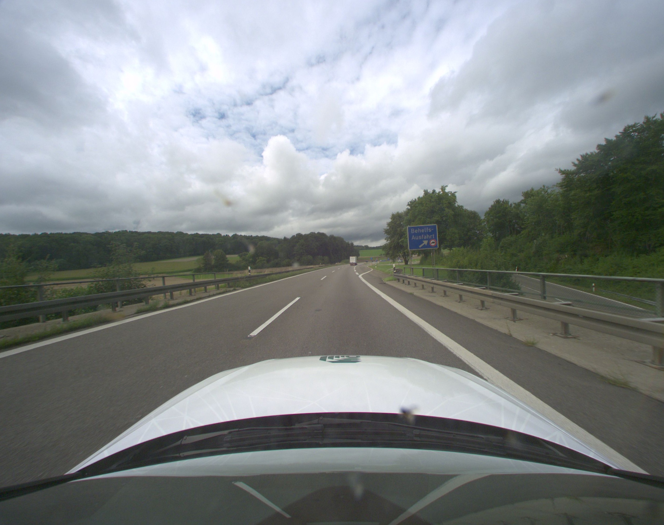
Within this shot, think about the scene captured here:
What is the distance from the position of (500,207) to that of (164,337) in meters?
79.9

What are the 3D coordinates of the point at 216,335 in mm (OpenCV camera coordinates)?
(-2524, 1543, 5215)

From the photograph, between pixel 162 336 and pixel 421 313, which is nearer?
pixel 162 336

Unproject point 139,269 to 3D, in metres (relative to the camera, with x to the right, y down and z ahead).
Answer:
(-9.56, 0.40, 12.04)

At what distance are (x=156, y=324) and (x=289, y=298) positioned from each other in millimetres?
5275

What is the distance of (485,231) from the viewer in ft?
239

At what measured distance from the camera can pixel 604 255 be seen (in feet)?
112

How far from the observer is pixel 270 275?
23.4 meters

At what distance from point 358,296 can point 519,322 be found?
6.31 metres

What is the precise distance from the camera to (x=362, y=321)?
20.9 ft

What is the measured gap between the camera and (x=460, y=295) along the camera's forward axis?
9423mm

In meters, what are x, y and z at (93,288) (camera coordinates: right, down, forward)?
(-10.92, 1.19, 11.16)

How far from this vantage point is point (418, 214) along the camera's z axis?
4538 cm

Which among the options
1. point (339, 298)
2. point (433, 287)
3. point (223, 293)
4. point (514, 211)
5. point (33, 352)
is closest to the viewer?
point (33, 352)

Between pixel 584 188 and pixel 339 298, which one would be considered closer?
pixel 339 298

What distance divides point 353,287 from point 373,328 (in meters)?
10.0

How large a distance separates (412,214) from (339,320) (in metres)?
42.7

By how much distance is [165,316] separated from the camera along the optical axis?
7096mm

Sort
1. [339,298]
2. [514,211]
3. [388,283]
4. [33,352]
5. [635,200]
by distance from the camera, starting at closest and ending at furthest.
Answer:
[33,352] < [339,298] < [388,283] < [635,200] < [514,211]

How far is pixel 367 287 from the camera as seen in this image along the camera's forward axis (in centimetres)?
1510

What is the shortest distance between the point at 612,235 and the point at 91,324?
4828cm

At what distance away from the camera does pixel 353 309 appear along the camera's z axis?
797 centimetres

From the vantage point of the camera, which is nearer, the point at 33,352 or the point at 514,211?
the point at 33,352
